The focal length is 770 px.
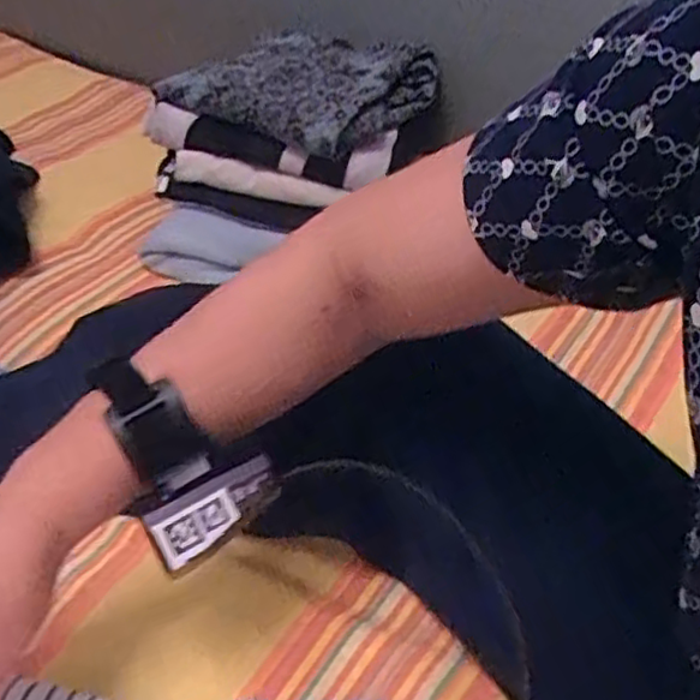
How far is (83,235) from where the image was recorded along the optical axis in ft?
2.564

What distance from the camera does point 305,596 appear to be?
0.513 m

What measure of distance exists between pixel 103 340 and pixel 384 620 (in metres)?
0.312

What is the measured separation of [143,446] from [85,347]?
0.969ft

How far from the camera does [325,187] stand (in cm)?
71.3

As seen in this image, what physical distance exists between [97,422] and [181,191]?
426mm

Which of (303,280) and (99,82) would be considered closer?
(303,280)

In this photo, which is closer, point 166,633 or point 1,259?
point 166,633

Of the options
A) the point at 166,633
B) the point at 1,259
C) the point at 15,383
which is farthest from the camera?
the point at 1,259

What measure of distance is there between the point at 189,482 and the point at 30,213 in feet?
1.625

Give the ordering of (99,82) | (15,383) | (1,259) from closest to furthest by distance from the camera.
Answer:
(15,383)
(1,259)
(99,82)

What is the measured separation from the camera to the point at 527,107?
298 mm

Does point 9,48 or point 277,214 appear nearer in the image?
point 277,214

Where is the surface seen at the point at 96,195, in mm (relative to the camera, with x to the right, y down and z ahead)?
(-279, -171, 846)

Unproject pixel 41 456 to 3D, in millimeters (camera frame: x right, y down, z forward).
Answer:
(-149, 52, 371)

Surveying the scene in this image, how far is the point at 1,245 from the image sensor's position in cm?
70.4

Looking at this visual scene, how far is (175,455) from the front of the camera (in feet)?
1.226

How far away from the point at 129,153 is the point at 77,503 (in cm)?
66.3

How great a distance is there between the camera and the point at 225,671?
1.548 ft

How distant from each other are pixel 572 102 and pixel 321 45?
0.544 meters

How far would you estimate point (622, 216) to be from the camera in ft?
0.881

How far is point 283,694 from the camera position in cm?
46.5

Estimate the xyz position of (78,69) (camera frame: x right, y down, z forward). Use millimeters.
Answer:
(-352, -364, 994)
